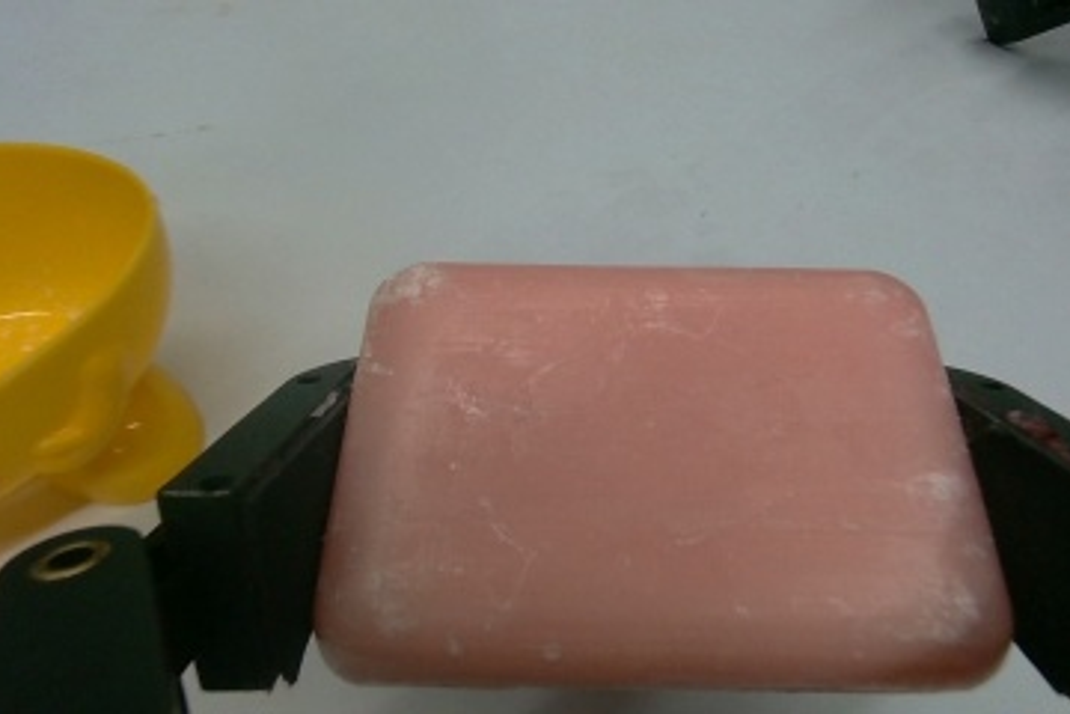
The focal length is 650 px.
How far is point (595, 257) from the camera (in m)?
0.19
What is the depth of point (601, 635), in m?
0.07
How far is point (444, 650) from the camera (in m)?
0.07
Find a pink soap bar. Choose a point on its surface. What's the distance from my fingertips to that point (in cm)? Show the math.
Where the fingertips would meet: at (628, 400), depth ≈ 11.4 cm
Pink soap bar: at (658, 495), depth ≈ 7.1 cm
Forward = object depth - fingertip depth = 7.1 - 11.4 = -4.3 cm
Right of the fingertips ≈ 0.0 cm
Down from the fingertips ≈ 0.8 cm
Straight-line distance = sqrt(forward^2 + right^2 + down^2) = sqrt((-4.3)^2 + 0.0^2 + 0.8^2) = 4.4 cm
